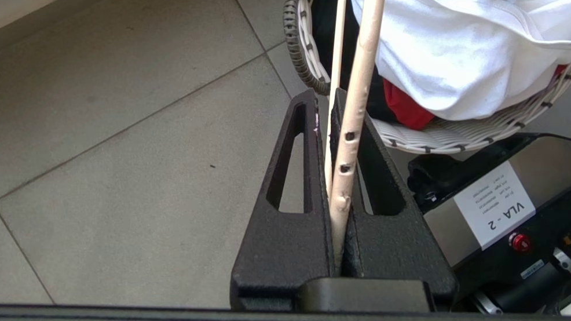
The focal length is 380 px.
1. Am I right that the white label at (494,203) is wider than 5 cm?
yes
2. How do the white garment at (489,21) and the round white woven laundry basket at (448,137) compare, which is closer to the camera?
white garment
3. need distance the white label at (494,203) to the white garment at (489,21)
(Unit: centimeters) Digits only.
31.7
